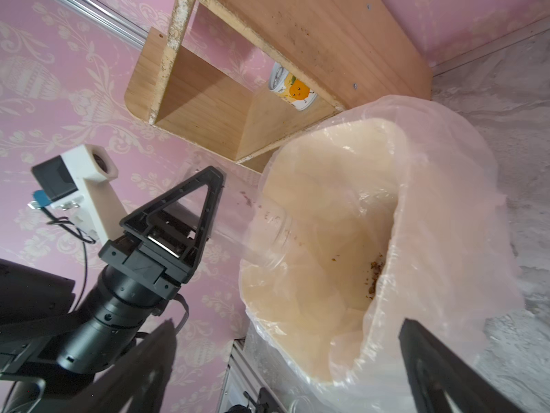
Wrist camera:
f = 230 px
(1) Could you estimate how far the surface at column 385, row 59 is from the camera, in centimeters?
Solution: 35.4 centimeters
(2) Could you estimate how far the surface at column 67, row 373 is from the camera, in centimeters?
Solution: 23.1 centimeters
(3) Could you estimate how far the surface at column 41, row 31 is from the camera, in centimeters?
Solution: 54.5 centimeters
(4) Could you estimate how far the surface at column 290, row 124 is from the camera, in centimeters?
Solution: 42.3 centimeters
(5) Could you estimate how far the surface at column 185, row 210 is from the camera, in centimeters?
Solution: 21.0 centimeters
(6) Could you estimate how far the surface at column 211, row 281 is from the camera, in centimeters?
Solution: 75.8 centimeters
